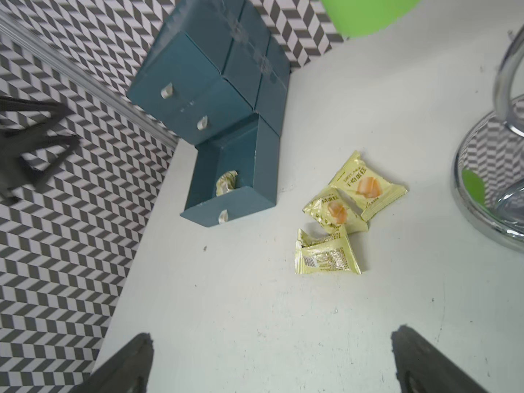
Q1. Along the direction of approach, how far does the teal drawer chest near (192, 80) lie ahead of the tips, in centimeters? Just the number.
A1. 36.8

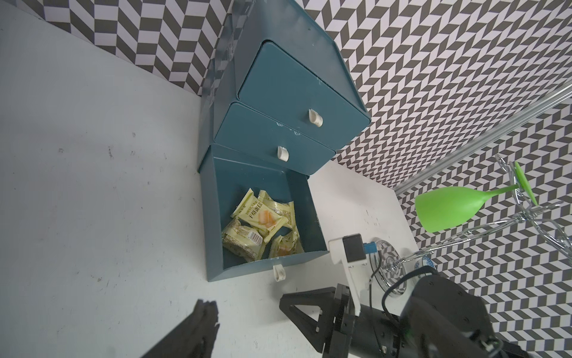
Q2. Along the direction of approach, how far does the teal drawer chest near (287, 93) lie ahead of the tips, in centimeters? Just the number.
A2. 20.7

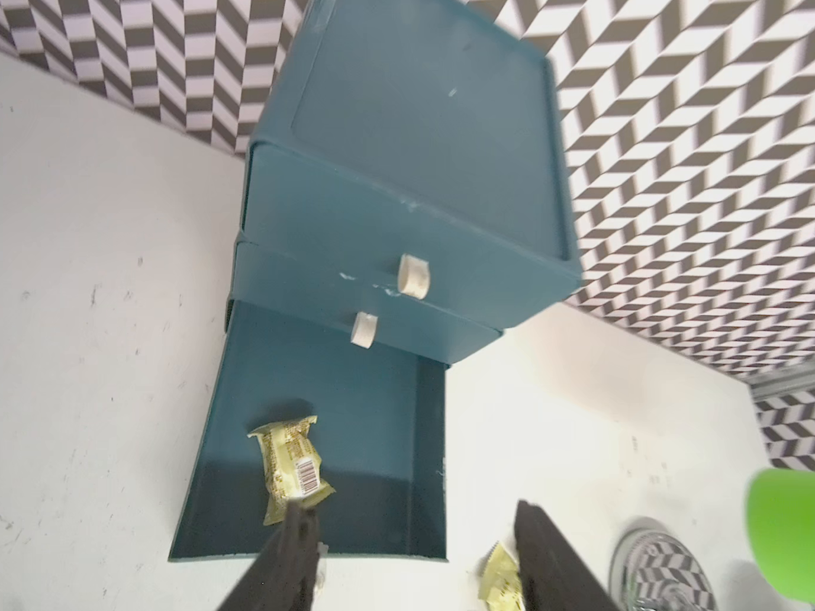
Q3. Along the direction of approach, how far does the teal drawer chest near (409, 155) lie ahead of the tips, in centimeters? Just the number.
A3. 14.7

